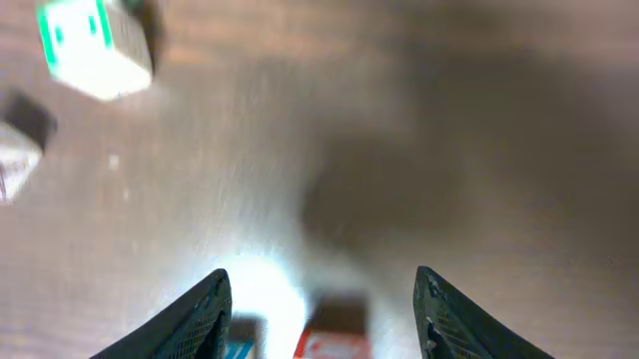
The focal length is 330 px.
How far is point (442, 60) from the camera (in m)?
0.155
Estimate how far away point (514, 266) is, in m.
0.142
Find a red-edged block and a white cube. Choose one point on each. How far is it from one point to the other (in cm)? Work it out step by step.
Red-edged block: pixel (320, 344), depth ≈ 14.5 cm
White cube: pixel (94, 40), depth ≈ 13.6 cm
Offset in the image plane ≈ 16.5 cm
Depth offset = 14.5 - 13.6 = 0.9 cm
Total distance = √(offset in the image plane² + depth offset²) = √(16.5² + 0.9²) = 16.5 cm
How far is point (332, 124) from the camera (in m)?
0.155
